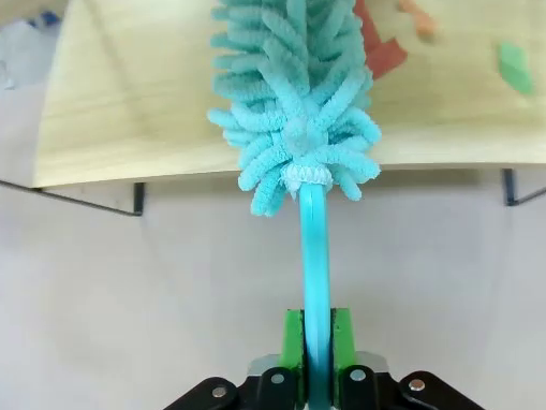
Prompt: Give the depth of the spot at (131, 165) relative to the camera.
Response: 246mm

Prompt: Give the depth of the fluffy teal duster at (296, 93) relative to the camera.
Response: 134mm

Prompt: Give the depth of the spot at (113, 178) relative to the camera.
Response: 248mm

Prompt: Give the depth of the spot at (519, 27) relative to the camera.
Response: 203mm

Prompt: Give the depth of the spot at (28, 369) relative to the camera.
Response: 434mm

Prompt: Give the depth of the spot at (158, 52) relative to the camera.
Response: 256mm

